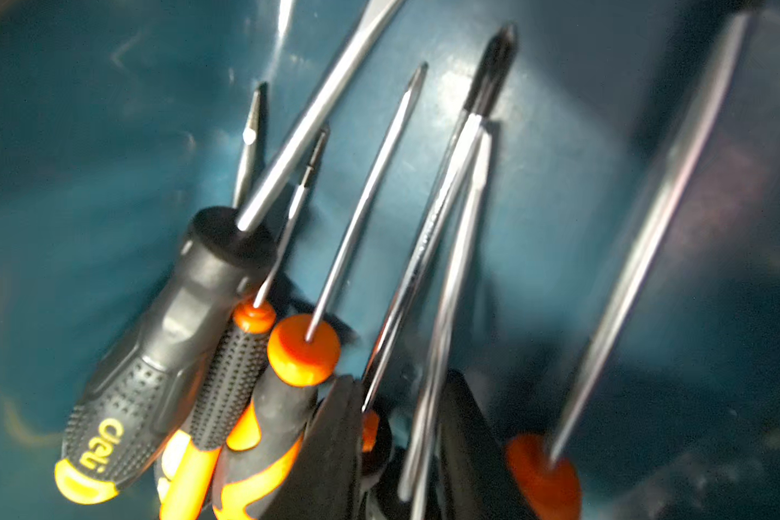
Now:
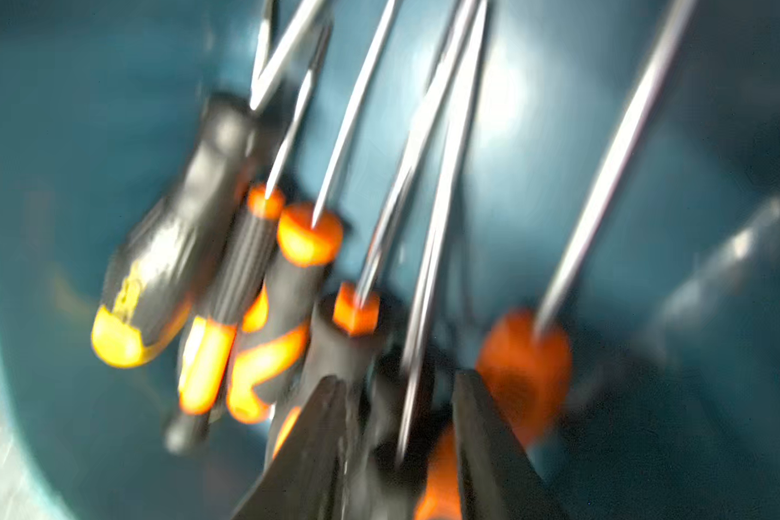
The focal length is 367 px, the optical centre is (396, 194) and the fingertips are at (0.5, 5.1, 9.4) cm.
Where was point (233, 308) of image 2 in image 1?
[218, 430]
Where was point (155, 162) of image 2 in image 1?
[126, 279]
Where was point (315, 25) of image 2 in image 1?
[312, 137]
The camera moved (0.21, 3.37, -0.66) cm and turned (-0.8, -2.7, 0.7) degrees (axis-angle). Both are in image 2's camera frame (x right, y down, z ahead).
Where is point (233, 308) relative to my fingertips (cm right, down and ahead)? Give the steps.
In image 1: (218, 430)
Lens distortion: small
Corrected for the turn = (218, 430) rotated by (0.8, 2.7, -0.7) degrees = (243, 420)
Parallax in y = 420 - 308 = 112 px
Pixels from centre = 420 - 194 = 226 px
Depth = (focal length * move down - pixels from centre * move ahead) / parallax = (367 * 3.37 - 226 * (-0.66)) / 112 = (1236.79 - (-149.16)) / 112 = 1385.95 / 112 = 12.4 cm
Right of the camera ~ -5.5 cm
Down from the camera ~ 3.6 cm
From the fingertips = (right, down, depth) - fingertips = (-5.5, 3.6, 12.4) - (0.5, 5.1, 9.4) = (-6.0, -1.5, 3.0) cm
Between the fingers? no
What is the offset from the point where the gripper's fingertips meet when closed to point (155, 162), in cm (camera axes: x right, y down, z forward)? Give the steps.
In image 1: (126, 279)
Lens distortion: small
Corrected for the turn = (126, 279) rotated by (0.8, 2.7, -0.7) degrees = (154, 274)
Parallax in y = 274 - 162 = 112 px
Pixels from centre = 274 - 194 = 80 px
Depth = (focal length * move down - pixels from centre * move ahead) / parallax = (367 * 3.37 - 80 * (-0.66)) / 112 = (1236.79 - (-52.8)) / 112 = 1289.59 / 112 = 11.5 cm
Right of the camera = (x - centre x) * depth / focal length = (155 - 396) * 11.5 / 367 = -7.6 cm
Down from the camera = (y - centre y) * depth / focal length = (162 - 194) * 11.5 / 367 = -1.0 cm
From the fingertips = (right, down, depth) - fingertips = (-7.6, -1.0, 11.5) - (0.5, 5.1, 9.4) = (-8.1, -6.1, 2.1) cm
Between the fingers? no
